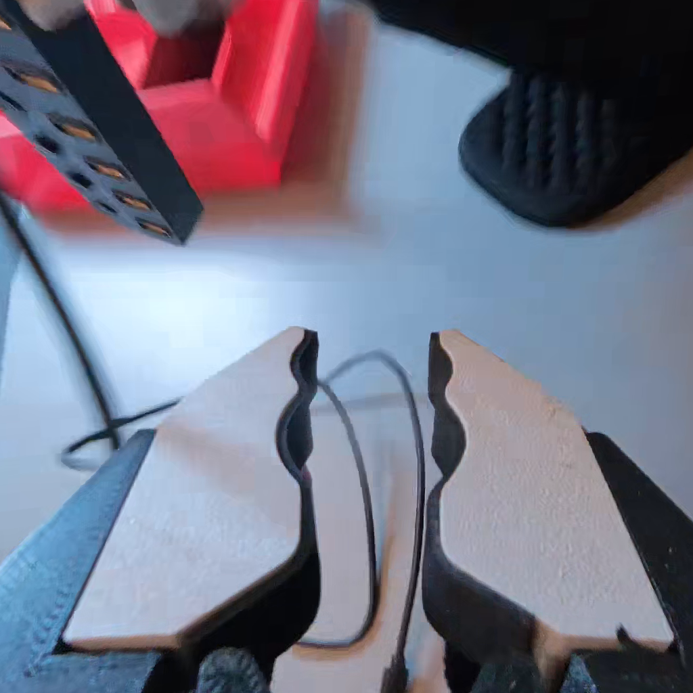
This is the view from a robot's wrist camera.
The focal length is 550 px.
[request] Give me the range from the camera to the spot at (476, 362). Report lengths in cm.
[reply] Approximately 11 cm
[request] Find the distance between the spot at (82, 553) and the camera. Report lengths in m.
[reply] Approximately 0.07 m
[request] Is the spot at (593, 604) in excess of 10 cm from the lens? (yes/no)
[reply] No
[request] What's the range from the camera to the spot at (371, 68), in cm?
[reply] Approximately 48 cm
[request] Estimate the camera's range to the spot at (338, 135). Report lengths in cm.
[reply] Approximately 46 cm
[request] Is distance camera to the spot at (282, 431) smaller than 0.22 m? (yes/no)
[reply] Yes
